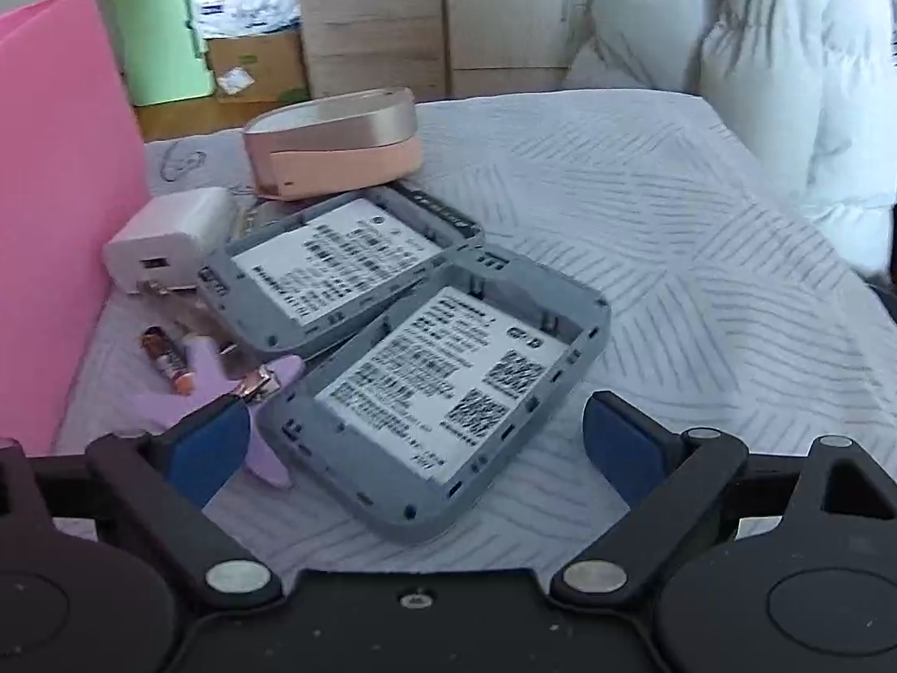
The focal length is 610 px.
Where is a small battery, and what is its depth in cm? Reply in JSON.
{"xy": [168, 355], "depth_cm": 18.1}
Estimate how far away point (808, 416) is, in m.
0.14
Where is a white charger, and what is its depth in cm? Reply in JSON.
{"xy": [172, 237], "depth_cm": 20.0}
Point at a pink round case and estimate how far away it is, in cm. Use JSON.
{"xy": [334, 144], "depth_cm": 21.8}
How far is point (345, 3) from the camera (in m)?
1.71
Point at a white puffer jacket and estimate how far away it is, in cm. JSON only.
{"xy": [747, 14], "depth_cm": 51.6}
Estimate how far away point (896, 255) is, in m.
0.60
